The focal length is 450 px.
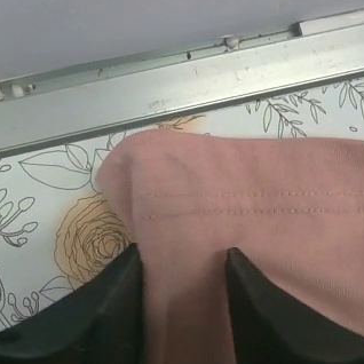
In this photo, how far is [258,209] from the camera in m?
0.14

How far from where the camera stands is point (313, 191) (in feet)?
0.45

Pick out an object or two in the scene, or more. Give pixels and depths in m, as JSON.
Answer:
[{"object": "metal rail", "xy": [289, 59], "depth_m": 0.176}, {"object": "pink sleeve cloth", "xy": [323, 232], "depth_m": 0.136}]

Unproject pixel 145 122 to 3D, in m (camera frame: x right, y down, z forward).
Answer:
(-0.014, -0.022, 0.167)

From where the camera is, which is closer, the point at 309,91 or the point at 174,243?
the point at 174,243

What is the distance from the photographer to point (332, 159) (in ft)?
0.47

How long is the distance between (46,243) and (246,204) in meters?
0.07

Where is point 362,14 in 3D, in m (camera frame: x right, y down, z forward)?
(0.072, -0.067, 0.181)

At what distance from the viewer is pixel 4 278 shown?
5.96 inches

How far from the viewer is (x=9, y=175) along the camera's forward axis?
0.16 m

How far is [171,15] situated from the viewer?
0.16m

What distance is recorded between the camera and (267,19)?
17.5cm

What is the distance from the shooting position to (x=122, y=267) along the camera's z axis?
11.8cm

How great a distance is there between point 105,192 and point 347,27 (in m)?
0.12

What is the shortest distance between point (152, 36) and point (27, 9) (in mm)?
45

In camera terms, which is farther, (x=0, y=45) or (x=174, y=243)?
(x=0, y=45)

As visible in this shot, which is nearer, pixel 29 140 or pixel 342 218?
pixel 342 218

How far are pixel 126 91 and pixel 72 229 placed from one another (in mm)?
56
